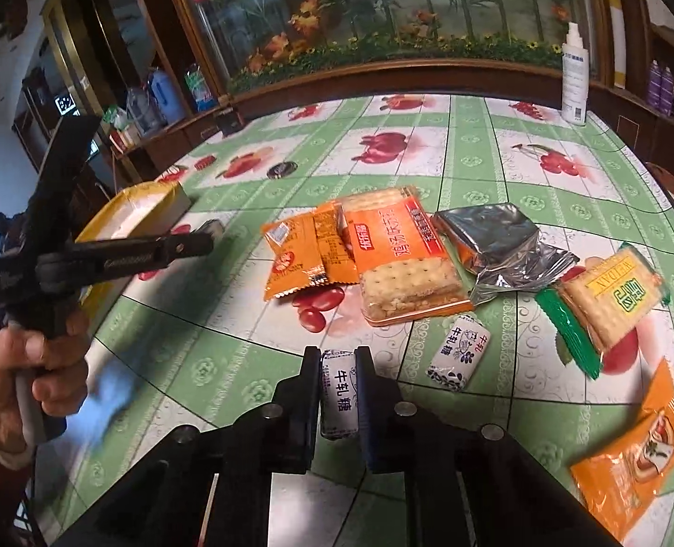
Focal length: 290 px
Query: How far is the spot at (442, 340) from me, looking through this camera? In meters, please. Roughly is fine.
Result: Its depth is about 0.14 m.
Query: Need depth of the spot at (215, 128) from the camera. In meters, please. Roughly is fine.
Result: Its depth is about 1.29 m.
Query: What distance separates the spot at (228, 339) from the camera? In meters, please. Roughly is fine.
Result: I'd say 0.18 m.
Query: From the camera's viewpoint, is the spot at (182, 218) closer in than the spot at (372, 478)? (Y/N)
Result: N.
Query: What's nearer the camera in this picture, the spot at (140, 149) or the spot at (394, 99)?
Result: Looks like the spot at (394, 99).
